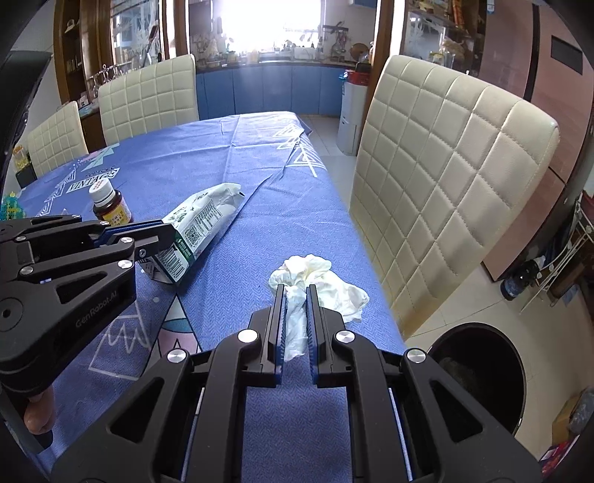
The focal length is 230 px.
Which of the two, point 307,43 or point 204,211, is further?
point 307,43

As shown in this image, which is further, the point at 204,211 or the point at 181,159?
the point at 181,159

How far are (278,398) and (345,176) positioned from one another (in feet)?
5.80

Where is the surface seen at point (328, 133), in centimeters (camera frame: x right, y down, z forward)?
(36.2, -117.3, 236.4)

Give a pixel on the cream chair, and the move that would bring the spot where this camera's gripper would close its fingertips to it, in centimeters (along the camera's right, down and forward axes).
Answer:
(446, 178), offset (21.9, -12.5, 14.7)

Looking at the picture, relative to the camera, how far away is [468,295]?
39.06 inches

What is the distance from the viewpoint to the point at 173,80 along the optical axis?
505 millimetres

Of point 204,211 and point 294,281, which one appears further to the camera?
point 204,211

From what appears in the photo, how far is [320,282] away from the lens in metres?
0.12

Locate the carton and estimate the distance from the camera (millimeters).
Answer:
(200, 222), 179 millimeters

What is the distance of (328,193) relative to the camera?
0.28m

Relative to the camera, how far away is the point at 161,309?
0.549 ft

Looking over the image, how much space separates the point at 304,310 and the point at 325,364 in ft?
0.14

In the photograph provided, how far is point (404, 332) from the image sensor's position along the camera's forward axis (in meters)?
0.43

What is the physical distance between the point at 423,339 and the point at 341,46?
3.59 meters

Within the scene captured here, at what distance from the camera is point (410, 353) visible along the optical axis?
0.213 ft

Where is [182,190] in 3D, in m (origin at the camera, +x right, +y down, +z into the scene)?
(-0.156, -0.066, 0.283)

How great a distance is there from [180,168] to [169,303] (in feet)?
0.78

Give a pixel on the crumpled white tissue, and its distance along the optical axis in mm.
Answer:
(316, 275), 124 mm

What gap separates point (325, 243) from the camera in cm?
22.5
